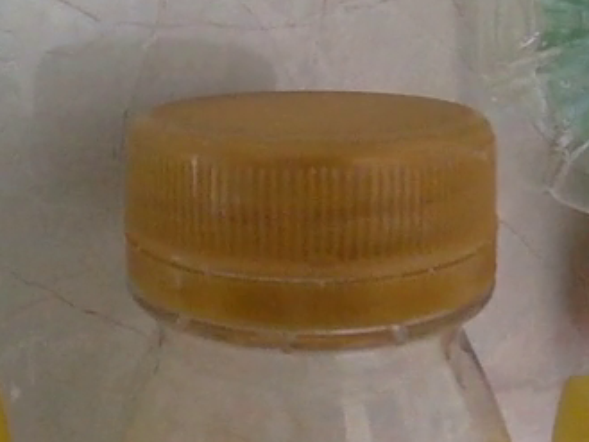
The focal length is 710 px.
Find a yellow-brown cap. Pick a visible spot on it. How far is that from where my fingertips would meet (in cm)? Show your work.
Where the fingertips would meet: at (278, 415), depth ≈ 9.3 cm
Yellow-brown cap: at (296, 213), depth ≈ 6.2 cm
Ahead = object depth - fingertip depth = 6.2 - 9.3 = -3.1 cm
Right of the fingertips ≈ 0.1 cm
Down from the fingertips ≈ -2.9 cm
Distance = √(ahead² + right² + down²) = √((-3.1)² + 0.1² + (-2.9)²) = 4.2 cm
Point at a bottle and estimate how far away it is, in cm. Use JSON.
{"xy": [315, 433], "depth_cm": 6.9}
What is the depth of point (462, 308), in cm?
7.0
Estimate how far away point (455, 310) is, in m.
0.069
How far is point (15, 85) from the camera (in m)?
0.084
